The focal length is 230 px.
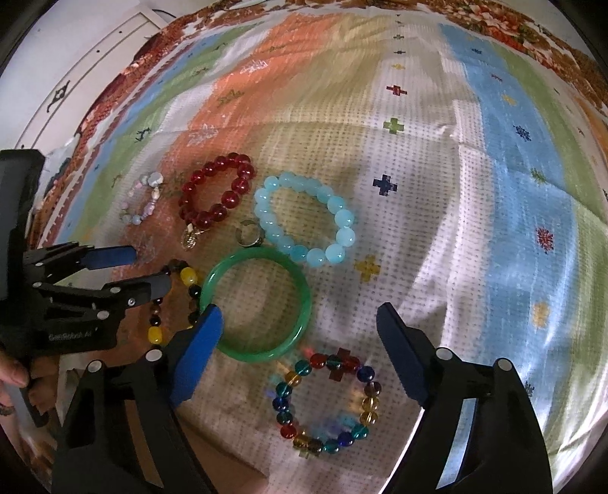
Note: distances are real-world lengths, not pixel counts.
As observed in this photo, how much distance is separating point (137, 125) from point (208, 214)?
298 mm

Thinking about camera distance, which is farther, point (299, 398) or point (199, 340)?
point (299, 398)

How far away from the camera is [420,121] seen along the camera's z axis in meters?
0.15

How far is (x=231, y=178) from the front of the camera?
0.18m

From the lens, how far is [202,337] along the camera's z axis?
8.7cm

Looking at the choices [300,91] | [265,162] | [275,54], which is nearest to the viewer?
[265,162]

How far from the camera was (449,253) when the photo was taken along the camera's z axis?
123 mm

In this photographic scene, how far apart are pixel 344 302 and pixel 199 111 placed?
0.902ft

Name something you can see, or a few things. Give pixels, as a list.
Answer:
- red bead bracelet (217, 194)
- green bangle (257, 302)
- multicoloured bead bracelet (329, 403)
- light blue bead bracelet (306, 219)
- pastel charm bracelet (143, 200)
- small metal ring (247, 234)

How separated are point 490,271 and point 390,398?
0.10 m

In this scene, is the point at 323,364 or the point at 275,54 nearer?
the point at 323,364

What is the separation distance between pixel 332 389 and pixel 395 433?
0.157ft

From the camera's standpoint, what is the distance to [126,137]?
274 mm

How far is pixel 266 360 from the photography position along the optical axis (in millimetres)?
128

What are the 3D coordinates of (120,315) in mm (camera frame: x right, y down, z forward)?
(-102, 37, 96)

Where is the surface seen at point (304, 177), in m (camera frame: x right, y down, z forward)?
(0.001, -0.051, 0.161)

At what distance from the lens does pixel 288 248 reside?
14.7 cm

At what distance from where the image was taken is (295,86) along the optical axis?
8.12 inches
